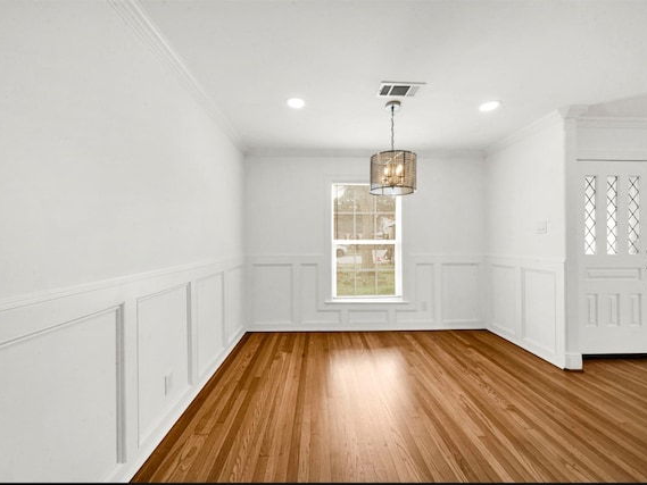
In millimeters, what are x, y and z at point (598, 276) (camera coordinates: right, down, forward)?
(2825, 350, 3203)

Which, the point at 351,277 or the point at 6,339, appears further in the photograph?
the point at 351,277

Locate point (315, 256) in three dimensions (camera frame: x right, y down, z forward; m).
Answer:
(-0.10, 0.18, 4.31)

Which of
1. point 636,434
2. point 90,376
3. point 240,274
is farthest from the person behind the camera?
point 240,274

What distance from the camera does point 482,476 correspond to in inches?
62.4

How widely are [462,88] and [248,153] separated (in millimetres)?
2742

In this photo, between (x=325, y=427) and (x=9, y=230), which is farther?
(x=325, y=427)

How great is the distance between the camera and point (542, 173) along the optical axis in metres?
3.27

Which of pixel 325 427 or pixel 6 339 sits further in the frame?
pixel 325 427

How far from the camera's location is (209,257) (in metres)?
2.93

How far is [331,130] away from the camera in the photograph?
11.4ft

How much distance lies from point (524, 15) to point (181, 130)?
221 cm

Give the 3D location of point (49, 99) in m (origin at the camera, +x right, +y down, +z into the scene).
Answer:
(-1.01, -0.53, 1.21)

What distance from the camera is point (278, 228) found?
4.32m

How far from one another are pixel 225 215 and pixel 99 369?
2.13 m

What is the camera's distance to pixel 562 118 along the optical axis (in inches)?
116

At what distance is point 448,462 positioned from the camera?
1.69 metres

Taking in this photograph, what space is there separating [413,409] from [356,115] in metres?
2.54

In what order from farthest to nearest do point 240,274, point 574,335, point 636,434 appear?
point 240,274
point 574,335
point 636,434

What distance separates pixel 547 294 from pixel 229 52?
355 cm

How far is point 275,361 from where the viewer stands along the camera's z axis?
3.22 m

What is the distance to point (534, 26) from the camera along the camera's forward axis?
1777mm

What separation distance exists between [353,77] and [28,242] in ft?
6.90
